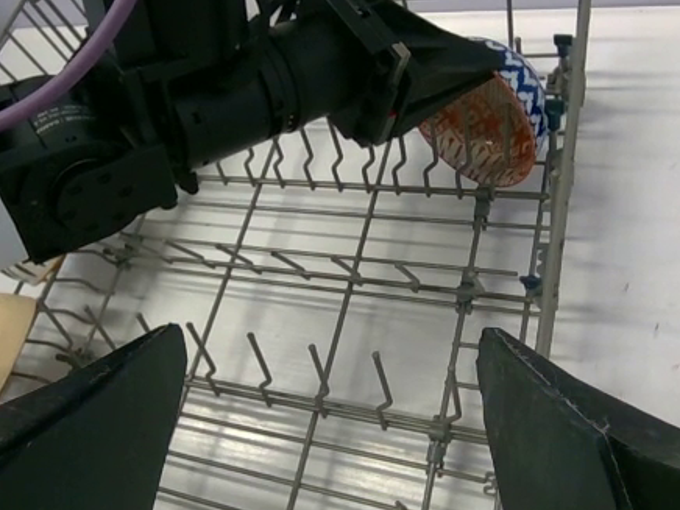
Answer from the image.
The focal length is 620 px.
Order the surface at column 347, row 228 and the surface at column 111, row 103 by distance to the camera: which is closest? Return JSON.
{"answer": "surface at column 111, row 103"}
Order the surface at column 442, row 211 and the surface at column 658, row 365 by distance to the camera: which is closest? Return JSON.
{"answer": "surface at column 658, row 365"}
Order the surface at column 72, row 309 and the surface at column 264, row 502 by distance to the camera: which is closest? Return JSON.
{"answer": "surface at column 264, row 502"}
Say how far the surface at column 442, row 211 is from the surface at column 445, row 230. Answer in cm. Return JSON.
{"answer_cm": 1.8}
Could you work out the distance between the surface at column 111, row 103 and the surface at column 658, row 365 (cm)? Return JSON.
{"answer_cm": 37.6}
